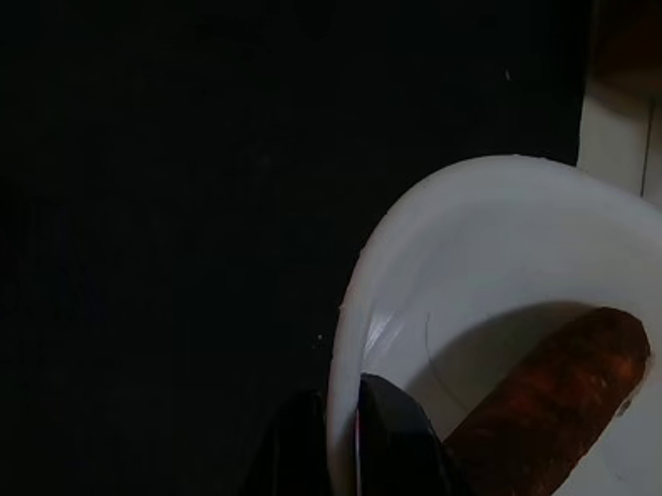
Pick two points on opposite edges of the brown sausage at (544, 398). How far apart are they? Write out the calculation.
Physical size ≈ 2.2 cm
Edge pixels: (514, 368), (591, 445)
Size in the image = √((591 - 514)² + (445 - 368)²) = 109 px
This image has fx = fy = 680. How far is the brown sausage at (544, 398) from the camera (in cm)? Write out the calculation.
Distance = focal length · physical size / size in the image = 680 · 2.2 / 109 = 13.7 cm
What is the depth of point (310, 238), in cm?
64.5
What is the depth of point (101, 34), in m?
0.54
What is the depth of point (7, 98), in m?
0.53
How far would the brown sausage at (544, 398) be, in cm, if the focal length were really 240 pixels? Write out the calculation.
Distance = focal length · physical size / size in the image = 240 · 2.2 / 109 = 4.8 cm
